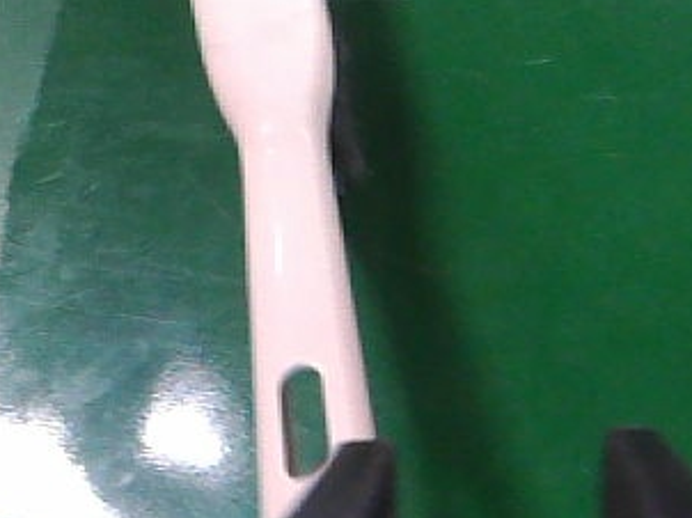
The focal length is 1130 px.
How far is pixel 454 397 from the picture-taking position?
330 millimetres

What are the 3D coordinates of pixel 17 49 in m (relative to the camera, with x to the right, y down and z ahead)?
(-0.112, -0.073, 0.407)

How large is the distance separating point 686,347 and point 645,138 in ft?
0.234

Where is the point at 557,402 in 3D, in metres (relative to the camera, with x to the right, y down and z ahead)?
(0.062, 0.042, 0.323)

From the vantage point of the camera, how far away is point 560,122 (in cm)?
36.1

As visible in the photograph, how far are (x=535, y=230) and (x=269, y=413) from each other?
0.431 feet

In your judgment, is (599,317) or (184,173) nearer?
(599,317)

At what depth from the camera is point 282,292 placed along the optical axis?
0.868ft

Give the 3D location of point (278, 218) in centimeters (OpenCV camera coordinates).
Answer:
(-1.6, -1.0, 28.0)

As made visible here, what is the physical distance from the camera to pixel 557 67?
36.9cm

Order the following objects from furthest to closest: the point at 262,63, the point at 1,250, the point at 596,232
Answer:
the point at 1,250, the point at 596,232, the point at 262,63

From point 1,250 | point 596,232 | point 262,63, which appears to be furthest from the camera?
point 1,250

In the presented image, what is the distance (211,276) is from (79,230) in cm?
4.7

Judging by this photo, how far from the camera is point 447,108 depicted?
37.0 cm

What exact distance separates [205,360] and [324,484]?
9.48 inches

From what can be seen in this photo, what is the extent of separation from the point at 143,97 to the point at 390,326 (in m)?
0.120

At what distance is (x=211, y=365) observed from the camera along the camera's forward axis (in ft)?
1.133

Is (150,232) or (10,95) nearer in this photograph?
(150,232)

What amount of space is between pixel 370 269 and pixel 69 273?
0.094 m

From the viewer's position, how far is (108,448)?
13.42 inches

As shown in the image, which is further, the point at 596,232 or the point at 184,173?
the point at 184,173

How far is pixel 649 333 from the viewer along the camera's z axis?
0.326 metres

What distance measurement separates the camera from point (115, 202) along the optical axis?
14.75 inches
